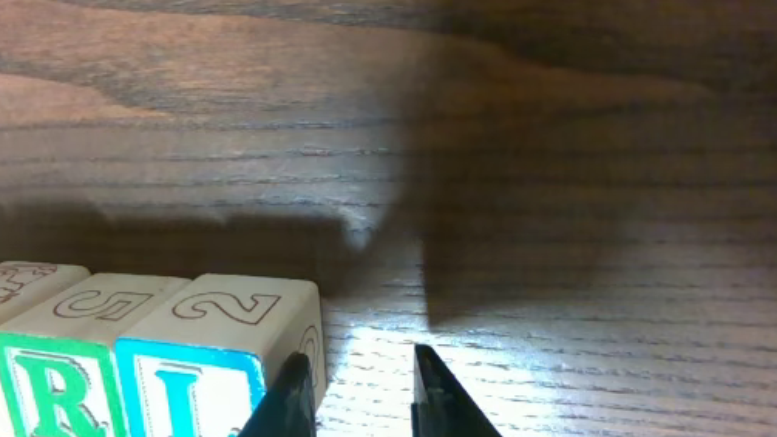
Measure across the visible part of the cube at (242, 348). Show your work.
Real span ≈ 4.3 cm
Opposite edges: (130, 422), (318, 300)
Span in the image = √((318 - 130)² + (422 - 300)²) = 224 px
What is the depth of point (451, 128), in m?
0.094
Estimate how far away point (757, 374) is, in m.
0.092
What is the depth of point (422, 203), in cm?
9.9
